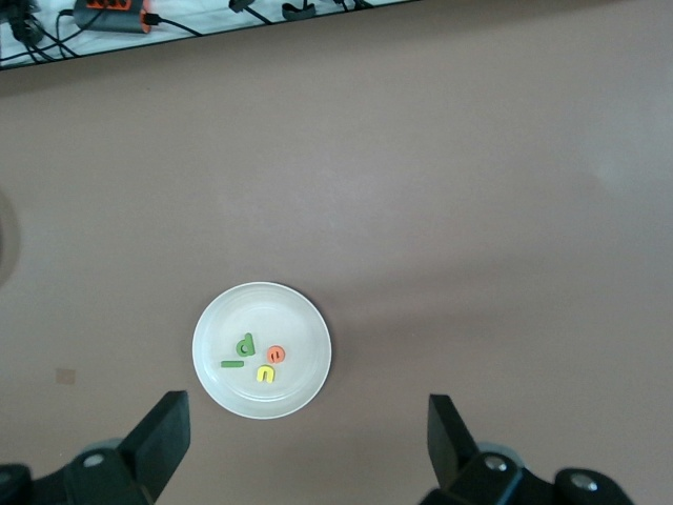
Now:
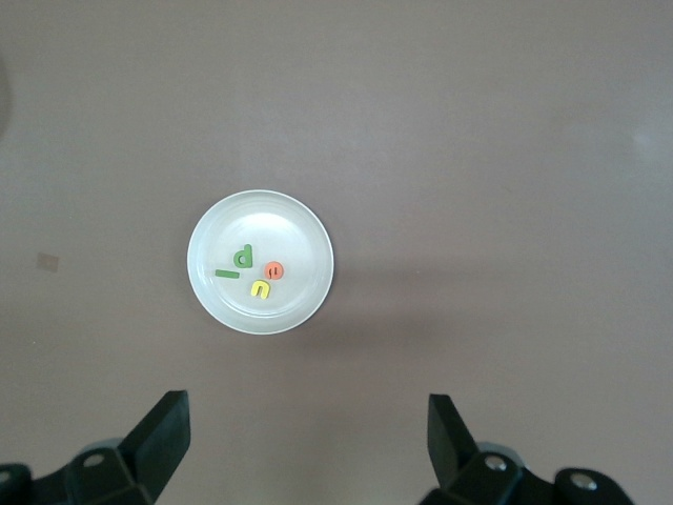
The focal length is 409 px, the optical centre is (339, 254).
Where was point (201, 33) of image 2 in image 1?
[178, 148]
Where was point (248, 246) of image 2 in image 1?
[248, 335]
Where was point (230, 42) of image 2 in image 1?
[206, 152]
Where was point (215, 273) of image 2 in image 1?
[220, 364]
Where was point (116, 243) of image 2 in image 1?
[126, 350]
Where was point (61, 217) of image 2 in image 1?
[73, 333]
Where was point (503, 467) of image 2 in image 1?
on the gripper
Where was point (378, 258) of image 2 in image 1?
[372, 327]
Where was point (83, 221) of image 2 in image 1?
[94, 333]
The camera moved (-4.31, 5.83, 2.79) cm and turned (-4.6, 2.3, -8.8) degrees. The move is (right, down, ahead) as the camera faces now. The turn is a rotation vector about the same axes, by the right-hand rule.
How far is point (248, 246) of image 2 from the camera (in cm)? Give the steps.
Same point in image 1: (248, 335)
Lens distortion: small
Without the rotation = (248, 335) rotated by (4.6, -2.3, 8.8) degrees = (223, 286)
Disparity in y = 286 − 246 = 40 px
Pixels from centre = 286 − 254 = 32 px
Depth = (focal length × move down − pixels from centre × move ahead) ÷ disparity = (409 × 5.83 − 32 × 2.79) ÷ 40 = (2384.47 − 89.28) ÷ 40 = 2295.19 ÷ 40 = 57.4 cm
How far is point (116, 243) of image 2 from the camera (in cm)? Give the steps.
Same point in image 1: (126, 350)
Lens distortion: small
Without the rotation = (126, 350) rotated by (4.6, -2.3, 8.8) degrees = (98, 283)
Disparity in y = 283 − 243 = 40 px
Pixels from centre = 283 − 254 = 29 px
Depth = (focal length × move down − pixels from centre × move ahead) ÷ disparity = (409 × 5.83 − 29 × 2.79) ÷ 40 = (2384.47 − 80.91) ÷ 40 = 2303.56 ÷ 40 = 57.6 cm
